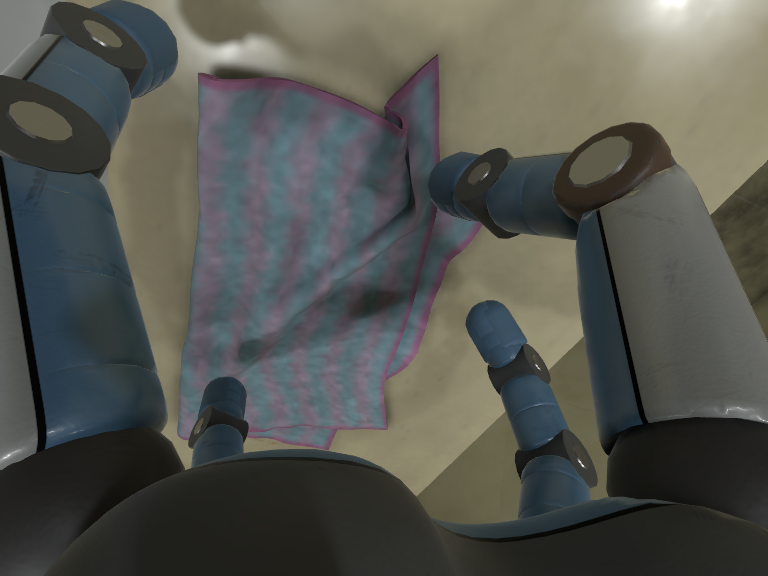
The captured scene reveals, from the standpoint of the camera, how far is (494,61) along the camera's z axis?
0.157m

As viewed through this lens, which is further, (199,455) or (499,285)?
(499,285)

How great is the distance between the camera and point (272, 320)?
224 mm

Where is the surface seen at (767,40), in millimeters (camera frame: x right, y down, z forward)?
(141, -91, 153)

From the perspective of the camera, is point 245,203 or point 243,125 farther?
point 245,203

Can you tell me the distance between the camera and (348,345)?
0.828 feet

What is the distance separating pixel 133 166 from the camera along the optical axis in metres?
0.184

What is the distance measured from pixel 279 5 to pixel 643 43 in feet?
0.436

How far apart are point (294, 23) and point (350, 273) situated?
108 mm

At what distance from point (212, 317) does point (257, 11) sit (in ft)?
0.506

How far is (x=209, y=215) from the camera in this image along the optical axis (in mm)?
189

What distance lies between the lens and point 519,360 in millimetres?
179

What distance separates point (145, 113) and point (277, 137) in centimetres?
5.5

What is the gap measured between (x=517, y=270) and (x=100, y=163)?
0.625ft

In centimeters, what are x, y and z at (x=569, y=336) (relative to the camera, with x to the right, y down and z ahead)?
(11.3, 2.9, 25.3)

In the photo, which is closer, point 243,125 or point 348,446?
point 243,125

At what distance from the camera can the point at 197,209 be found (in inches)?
7.77

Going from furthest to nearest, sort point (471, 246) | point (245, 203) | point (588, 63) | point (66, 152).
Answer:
point (471, 246) > point (245, 203) > point (588, 63) > point (66, 152)

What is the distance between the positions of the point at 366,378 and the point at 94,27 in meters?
0.218

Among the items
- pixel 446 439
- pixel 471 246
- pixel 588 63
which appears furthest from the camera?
pixel 446 439

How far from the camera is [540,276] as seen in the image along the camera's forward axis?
223mm

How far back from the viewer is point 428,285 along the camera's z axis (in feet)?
0.720

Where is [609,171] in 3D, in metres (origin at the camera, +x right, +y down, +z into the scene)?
(0.044, -0.023, 0.081)
